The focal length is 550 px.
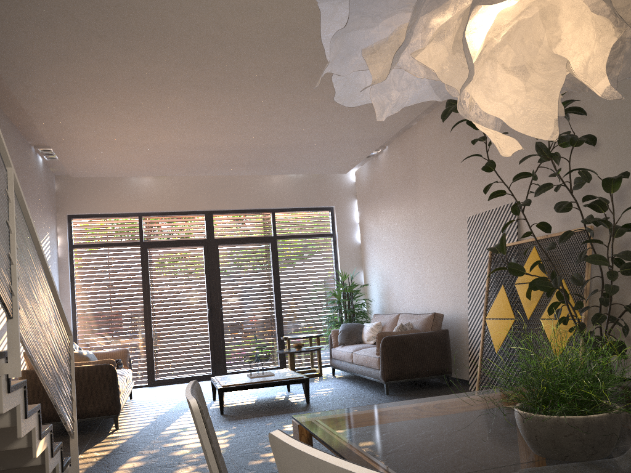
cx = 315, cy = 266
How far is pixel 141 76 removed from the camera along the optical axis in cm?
519

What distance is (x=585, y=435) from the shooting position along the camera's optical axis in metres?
1.21

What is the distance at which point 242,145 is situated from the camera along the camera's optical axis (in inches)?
300

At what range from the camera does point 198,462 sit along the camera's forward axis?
4.14 m

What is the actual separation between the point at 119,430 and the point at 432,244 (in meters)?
4.48

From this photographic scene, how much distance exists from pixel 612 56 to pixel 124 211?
8558 mm

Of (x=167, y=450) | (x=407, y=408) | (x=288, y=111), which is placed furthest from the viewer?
(x=288, y=111)

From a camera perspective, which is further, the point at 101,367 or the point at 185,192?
the point at 185,192

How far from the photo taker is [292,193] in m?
9.83

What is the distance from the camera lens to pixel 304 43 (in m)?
4.80

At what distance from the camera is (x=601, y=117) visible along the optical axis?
14.6 ft

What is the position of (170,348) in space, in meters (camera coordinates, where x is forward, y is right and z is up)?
(9.21, -2.44, -1.39)

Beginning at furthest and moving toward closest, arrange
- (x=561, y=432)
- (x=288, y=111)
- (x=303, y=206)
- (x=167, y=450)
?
(x=303, y=206) → (x=288, y=111) → (x=167, y=450) → (x=561, y=432)

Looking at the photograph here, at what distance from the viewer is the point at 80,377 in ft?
18.2

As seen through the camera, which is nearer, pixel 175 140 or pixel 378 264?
pixel 175 140

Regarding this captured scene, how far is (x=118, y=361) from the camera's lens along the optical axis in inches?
286

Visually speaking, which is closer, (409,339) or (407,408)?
(407,408)

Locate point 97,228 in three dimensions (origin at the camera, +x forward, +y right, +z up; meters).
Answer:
(9.08, -3.64, 0.63)

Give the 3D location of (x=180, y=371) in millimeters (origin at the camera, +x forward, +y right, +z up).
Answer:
(9222, -2276, -1779)

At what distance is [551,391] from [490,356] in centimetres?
456

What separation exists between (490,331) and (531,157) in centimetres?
180

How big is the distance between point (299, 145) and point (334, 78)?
637 centimetres

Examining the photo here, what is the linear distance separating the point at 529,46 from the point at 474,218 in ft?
17.5
